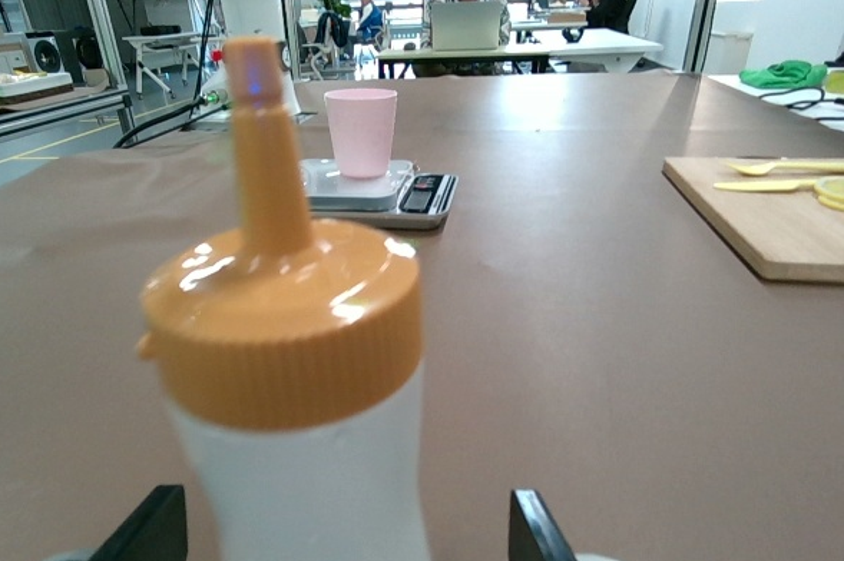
the bottle horizontal offset from tool tip (m): left by 0.006
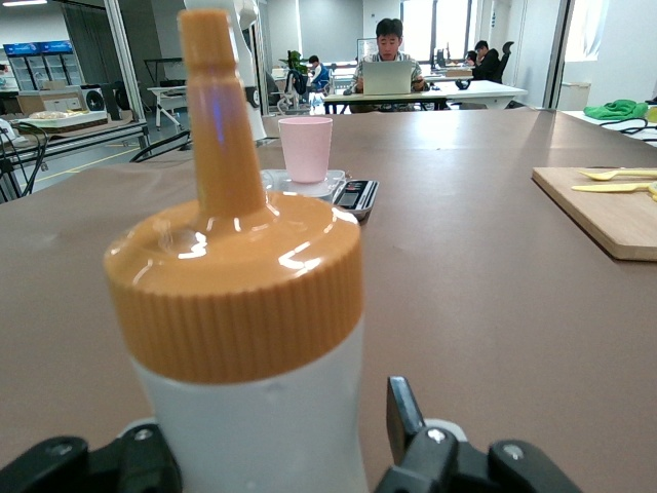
the pink cup horizontal offset from tool tip (m): left by 0.021
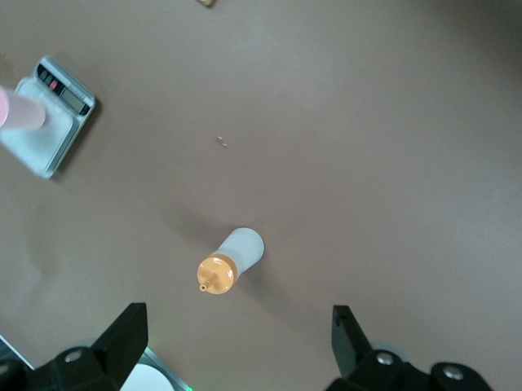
the bottle @ (241, 248) horizontal offset from tool tip (m): left by 0.020
